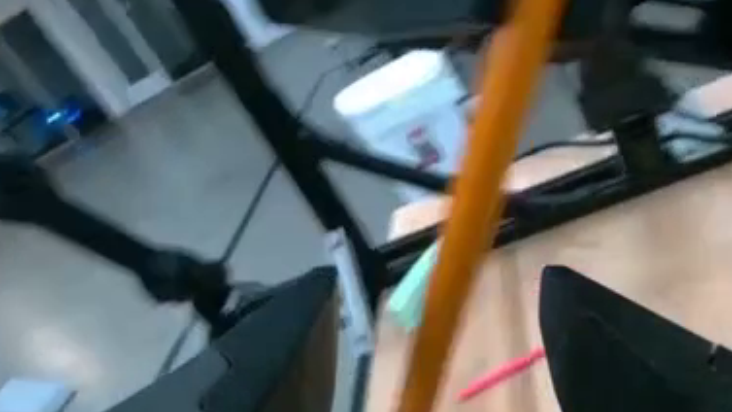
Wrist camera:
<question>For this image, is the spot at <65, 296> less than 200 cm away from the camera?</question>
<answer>nope</answer>
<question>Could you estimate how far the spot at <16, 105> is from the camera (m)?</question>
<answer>around 5.893 m</answer>
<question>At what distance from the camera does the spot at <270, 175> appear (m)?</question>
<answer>around 3.966 m</answer>
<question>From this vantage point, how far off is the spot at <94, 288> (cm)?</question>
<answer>around 395.7 cm</answer>
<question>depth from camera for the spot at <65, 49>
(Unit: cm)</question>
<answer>around 591.1 cm</answer>
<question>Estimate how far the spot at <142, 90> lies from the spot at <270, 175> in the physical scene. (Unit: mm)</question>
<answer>around 2960 mm</answer>
